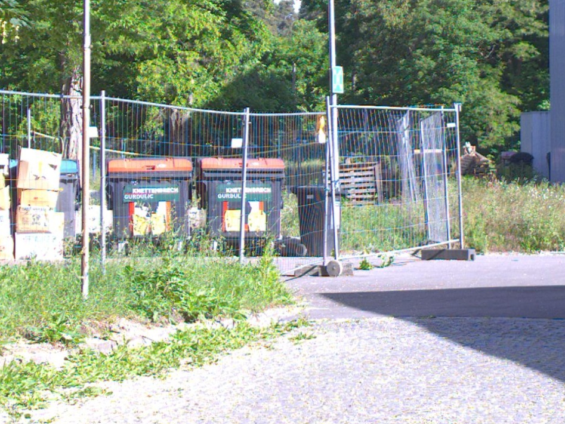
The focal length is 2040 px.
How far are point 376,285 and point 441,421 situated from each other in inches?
465

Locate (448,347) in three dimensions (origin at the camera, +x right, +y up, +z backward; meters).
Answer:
(1.27, -1.03, -15.61)

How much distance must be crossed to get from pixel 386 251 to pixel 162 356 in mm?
10448

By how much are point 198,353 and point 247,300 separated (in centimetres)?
324

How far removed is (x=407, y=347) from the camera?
51.6 ft

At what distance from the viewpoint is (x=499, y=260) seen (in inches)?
1062

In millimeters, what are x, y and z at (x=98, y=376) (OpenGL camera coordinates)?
(-1250, -1105, -13843)

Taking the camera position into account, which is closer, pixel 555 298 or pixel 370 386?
pixel 370 386

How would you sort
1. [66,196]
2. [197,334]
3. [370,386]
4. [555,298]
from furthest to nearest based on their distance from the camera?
[66,196] → [555,298] → [197,334] → [370,386]

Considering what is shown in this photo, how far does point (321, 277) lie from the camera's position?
23999 mm

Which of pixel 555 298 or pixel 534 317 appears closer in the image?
pixel 534 317

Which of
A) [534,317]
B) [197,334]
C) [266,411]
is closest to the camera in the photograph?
[266,411]

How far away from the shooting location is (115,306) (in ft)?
54.7

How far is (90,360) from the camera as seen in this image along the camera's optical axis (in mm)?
14820

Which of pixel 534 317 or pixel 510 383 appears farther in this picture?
pixel 534 317

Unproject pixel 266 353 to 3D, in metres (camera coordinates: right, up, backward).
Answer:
(-0.11, -1.05, -15.19)

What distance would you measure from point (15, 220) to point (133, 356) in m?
14.2

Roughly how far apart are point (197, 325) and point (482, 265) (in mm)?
8894

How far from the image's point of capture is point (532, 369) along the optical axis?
13.9 m

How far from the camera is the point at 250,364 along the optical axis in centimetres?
1448

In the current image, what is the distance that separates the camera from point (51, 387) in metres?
13.2

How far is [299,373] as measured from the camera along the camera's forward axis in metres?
13.8

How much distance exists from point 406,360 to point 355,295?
7.04m
